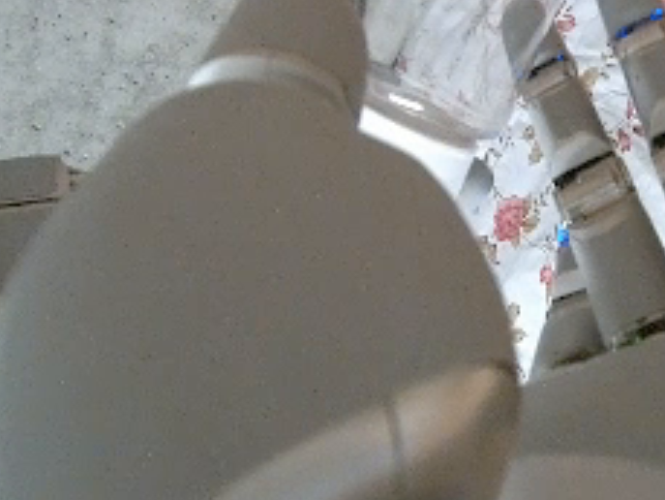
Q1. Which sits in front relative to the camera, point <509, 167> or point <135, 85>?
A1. point <509, 167>

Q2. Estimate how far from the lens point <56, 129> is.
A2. 826 millimeters

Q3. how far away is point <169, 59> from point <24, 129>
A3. 159 millimeters

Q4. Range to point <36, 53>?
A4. 771 millimeters

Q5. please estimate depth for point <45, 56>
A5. 778 millimeters

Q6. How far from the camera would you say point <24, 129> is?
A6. 812 millimeters

